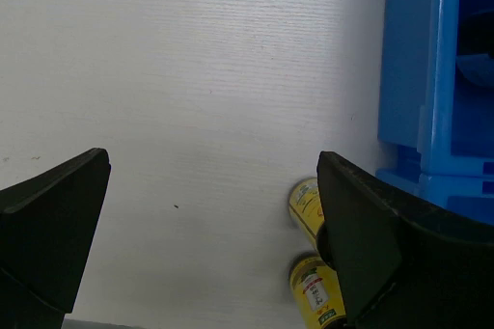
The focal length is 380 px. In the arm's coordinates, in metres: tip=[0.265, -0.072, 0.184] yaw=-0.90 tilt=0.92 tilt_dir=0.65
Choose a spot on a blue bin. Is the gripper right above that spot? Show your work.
Blue bin: at (459, 127)
Going straight down, the gripper lands at: (216, 142)
Error right in the image ≈ 0.206 m
Error up in the image ≈ 0.012 m
Image right, in the arm's axes = (cos(yaw), sin(yaw)) = (cos(-0.90), sin(-0.90)) = (0.622, -0.783)
Image up, in the arm's axes = (-sin(yaw), cos(yaw)) = (0.783, 0.622)
Move = error right * image right + error up * image up = 0.206 * (0.622, -0.783) + 0.012 * (0.783, 0.622) = (0.138, -0.154) m
Target = tip + move = (0.265, -0.072) + (0.138, -0.154) = (0.403, -0.226) m
Length of the move = sqrt(0.138^2 + (-0.154)^2) = 0.207 m
Lined up (within 0.02 m)? 0.207 >= 0.02, so no
